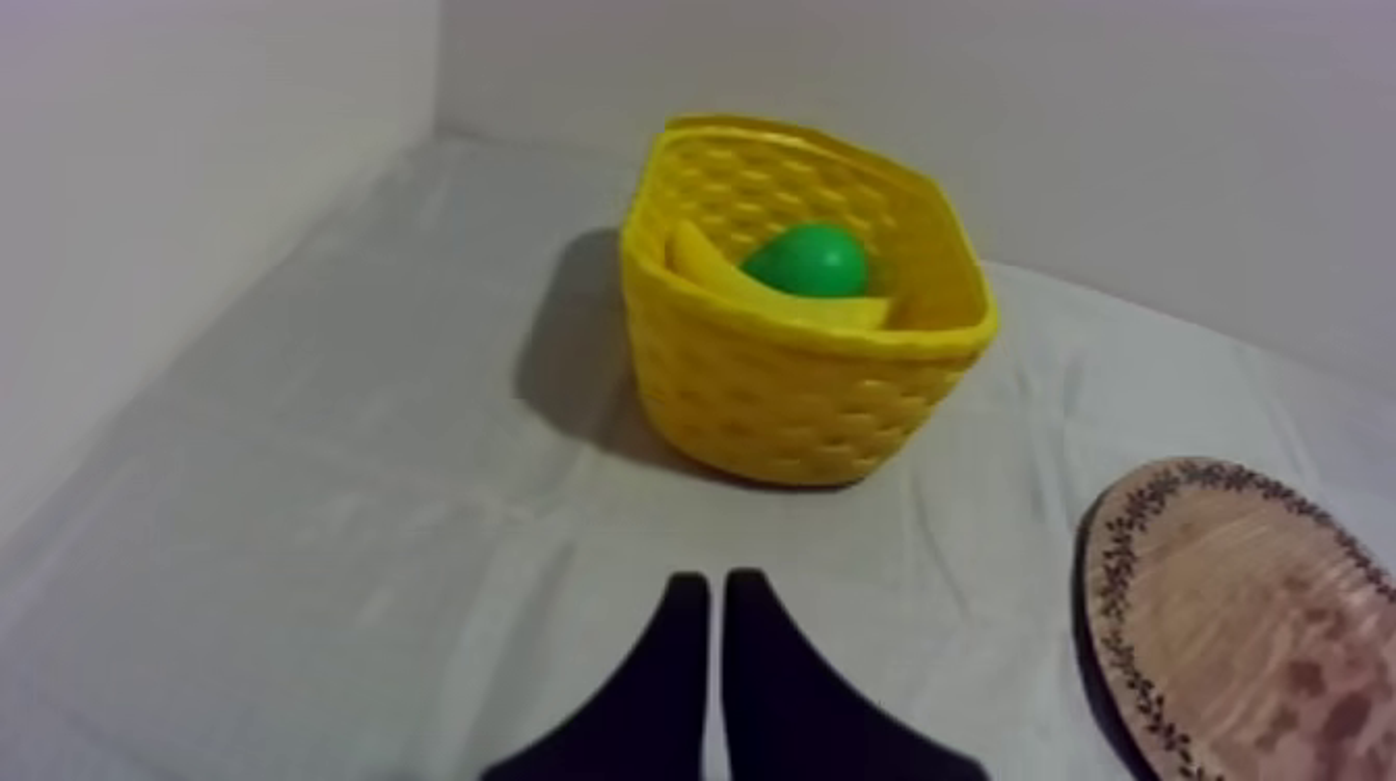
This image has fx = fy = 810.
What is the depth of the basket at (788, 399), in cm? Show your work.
Physical size ≈ 17.3 cm
Edge pixels: (621, 247), (962, 371)
Size in pixels = √((962 − 621)² + (371 − 247)²) = 363 px
Distance from the camera = focal length × physical size / size in pixels = 810 × 17.3 / 363 = 38.6 cm
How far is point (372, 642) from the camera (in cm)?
31.6
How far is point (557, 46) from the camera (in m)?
0.662
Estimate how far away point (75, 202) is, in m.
0.314
